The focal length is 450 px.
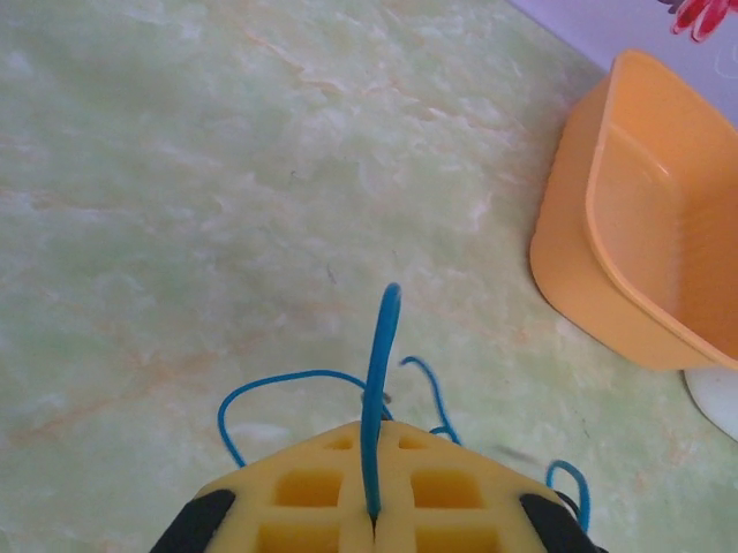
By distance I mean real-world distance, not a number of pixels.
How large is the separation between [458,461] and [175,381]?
0.515ft

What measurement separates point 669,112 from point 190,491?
453 millimetres

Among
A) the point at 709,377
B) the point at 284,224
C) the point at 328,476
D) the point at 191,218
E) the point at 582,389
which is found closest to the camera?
the point at 328,476

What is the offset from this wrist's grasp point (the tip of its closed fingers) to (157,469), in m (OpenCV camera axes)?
(-0.086, 0.048, 0.086)

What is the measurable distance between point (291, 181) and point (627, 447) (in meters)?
0.28

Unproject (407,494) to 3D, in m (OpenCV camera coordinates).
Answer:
(0.005, 0.031, 0.064)

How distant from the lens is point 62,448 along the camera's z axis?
17.0cm

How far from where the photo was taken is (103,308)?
192mm

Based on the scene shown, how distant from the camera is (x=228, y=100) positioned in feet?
0.84

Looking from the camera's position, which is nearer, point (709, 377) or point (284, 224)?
point (284, 224)

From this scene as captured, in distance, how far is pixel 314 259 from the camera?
9.61 inches

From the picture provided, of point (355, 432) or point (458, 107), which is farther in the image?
point (458, 107)

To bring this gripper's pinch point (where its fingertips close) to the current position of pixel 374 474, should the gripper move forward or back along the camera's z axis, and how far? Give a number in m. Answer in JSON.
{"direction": "back", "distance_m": 0.028}

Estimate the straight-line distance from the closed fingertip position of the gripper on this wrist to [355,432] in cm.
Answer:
1.1

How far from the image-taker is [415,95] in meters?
0.33

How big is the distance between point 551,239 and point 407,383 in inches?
5.26

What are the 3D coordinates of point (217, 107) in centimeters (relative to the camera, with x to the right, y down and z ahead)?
(-8.4, -9.4, 25.0)

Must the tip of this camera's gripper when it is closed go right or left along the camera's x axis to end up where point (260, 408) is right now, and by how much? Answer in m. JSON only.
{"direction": "left", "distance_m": 0.051}

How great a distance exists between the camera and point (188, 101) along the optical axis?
9.60 inches

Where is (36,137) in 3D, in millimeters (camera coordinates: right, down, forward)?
(-151, -63, 204)

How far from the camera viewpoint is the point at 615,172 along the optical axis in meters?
0.40

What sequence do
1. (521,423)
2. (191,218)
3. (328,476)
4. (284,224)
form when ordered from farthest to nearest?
(521,423) → (284,224) → (191,218) → (328,476)

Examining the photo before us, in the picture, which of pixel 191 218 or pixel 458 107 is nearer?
pixel 191 218

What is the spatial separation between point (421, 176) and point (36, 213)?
211 mm

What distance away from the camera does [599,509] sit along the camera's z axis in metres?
0.27

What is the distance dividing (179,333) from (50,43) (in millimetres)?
160

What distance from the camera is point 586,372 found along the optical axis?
304 mm
